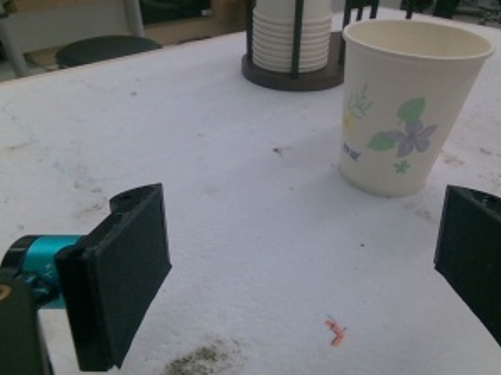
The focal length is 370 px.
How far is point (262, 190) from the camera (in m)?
0.214
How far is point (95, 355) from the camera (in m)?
0.071
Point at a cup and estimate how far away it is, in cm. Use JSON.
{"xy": [412, 59], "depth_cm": 16.0}
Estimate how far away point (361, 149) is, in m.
0.201
